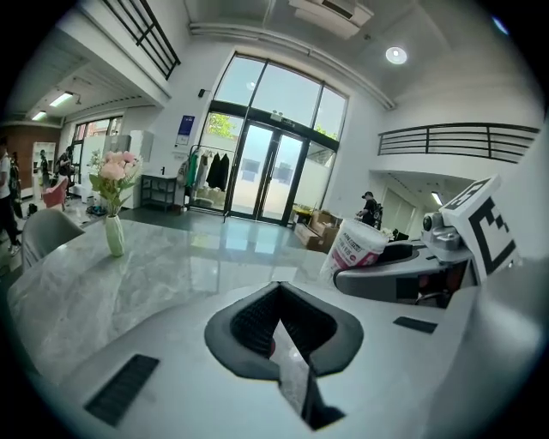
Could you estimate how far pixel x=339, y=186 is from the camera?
3296 mm
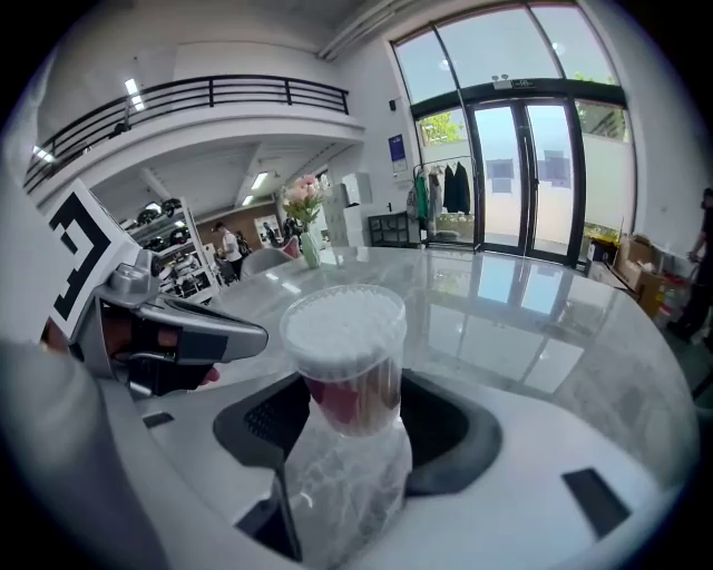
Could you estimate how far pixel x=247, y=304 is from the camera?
398 mm
